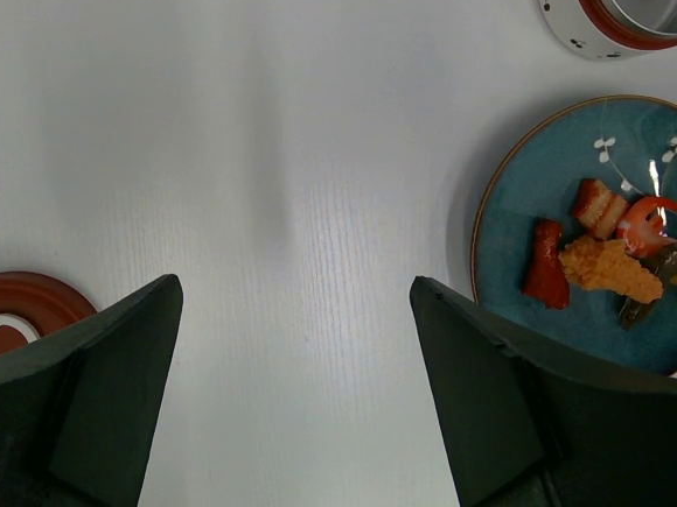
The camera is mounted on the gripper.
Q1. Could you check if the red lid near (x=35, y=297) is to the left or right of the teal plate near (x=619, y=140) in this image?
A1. left

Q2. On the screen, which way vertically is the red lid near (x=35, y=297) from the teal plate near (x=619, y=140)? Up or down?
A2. down

